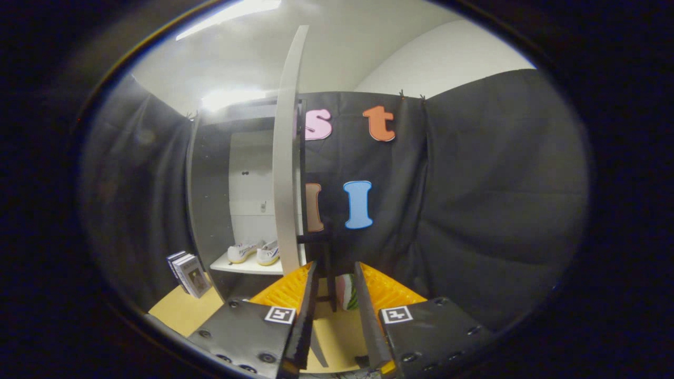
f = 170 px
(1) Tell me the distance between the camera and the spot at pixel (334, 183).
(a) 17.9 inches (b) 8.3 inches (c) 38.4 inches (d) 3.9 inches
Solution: (c) 38.4 inches
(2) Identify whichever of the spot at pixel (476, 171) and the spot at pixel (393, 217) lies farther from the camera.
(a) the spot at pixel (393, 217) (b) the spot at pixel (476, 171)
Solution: (a) the spot at pixel (393, 217)
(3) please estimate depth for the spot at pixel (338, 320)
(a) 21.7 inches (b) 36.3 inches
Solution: (a) 21.7 inches
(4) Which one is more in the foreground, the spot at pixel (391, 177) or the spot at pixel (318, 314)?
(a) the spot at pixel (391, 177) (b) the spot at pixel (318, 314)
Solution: (b) the spot at pixel (318, 314)
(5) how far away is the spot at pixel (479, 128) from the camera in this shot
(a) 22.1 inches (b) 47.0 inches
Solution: (a) 22.1 inches
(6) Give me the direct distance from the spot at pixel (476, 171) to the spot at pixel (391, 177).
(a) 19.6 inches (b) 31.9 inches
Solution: (a) 19.6 inches
